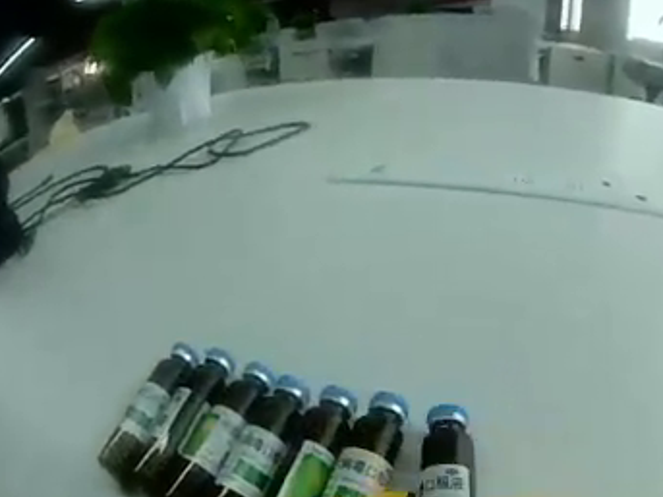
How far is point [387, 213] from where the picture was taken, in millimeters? Point [387, 213] sits about 286 mm away.
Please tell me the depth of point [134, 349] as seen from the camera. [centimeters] Maybe 21.0 cm.
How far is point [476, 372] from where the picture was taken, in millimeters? About 155 mm from the camera.
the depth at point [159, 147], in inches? Roughly 24.2 in.
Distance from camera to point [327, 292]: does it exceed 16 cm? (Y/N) Y.
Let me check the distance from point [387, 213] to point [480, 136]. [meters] Looks like 0.206 m.
